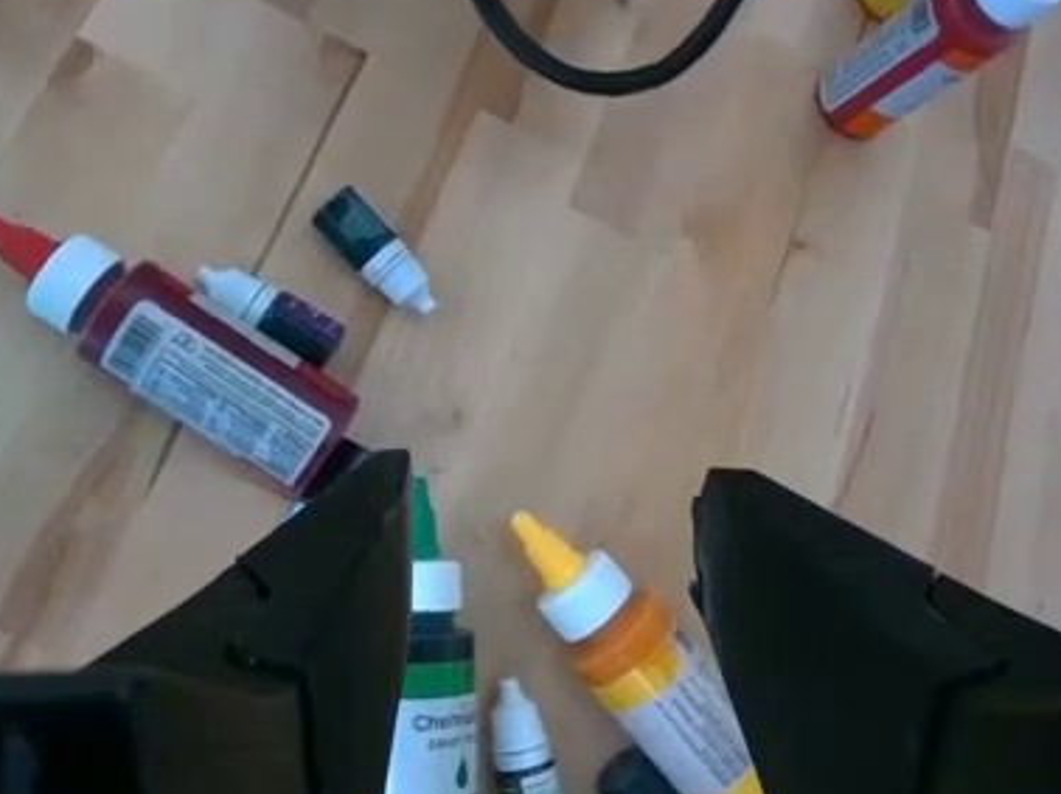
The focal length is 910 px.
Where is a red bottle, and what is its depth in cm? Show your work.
Position in the image: (203, 368)
Endpoints: (126, 381), (187, 287)
Size in pixels = √((187 − 126)² + (381 − 287)²) = 112 px
True size ≈ 3.1 cm
Distance from the camera = focal length × true size ÷ size in pixels = 910 × 3.1 ÷ 112 = 25.2 cm
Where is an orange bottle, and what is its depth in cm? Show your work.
Position in the image: (646, 669)
Endpoints: (604, 702), (684, 640)
Size in pixels = √((684 − 604)² + (702 − 640)²) = 101 px
True size ≈ 3.0 cm
Distance from the camera = focal length × true size ÷ size in pixels = 910 × 3.0 ÷ 101 = 27.0 cm
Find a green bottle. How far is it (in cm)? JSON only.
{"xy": [433, 764], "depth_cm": 24.5}
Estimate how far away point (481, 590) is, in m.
0.29
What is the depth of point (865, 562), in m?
0.08
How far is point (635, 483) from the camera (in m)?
0.32
